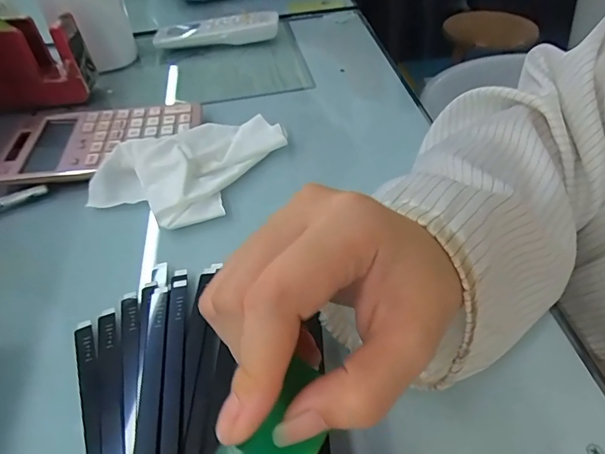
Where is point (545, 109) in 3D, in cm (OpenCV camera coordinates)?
(15.7, -7.6, 29.1)

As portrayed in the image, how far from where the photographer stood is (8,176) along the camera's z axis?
0.390m

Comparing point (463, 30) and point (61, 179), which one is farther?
point (463, 30)

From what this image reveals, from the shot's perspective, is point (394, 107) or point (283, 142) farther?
point (394, 107)

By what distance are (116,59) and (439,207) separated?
21.97 inches

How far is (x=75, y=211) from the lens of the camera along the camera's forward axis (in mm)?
378

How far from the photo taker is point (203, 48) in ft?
1.967

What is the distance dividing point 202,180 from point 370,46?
0.493m

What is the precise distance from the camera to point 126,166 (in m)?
0.392

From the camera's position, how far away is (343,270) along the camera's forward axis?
144 mm

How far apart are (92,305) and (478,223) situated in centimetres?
33.2

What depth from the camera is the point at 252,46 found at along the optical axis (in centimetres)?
59.9

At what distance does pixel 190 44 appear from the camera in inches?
23.69

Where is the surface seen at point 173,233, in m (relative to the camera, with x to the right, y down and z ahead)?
(-0.096, 0.005, 0.343)

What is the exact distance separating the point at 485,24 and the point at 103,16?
45.20 inches

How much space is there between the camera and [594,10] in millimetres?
1585

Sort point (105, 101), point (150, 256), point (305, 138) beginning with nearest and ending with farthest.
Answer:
point (150, 256) → point (105, 101) → point (305, 138)

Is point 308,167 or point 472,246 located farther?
point 308,167

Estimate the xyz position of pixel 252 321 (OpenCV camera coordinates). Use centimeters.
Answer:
(-1.5, 2.9, 13.6)

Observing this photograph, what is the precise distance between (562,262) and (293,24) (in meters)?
0.530

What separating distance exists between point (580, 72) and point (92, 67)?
0.484 metres

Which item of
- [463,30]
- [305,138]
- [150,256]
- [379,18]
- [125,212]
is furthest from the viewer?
[463,30]

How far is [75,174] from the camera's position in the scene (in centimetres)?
39.5
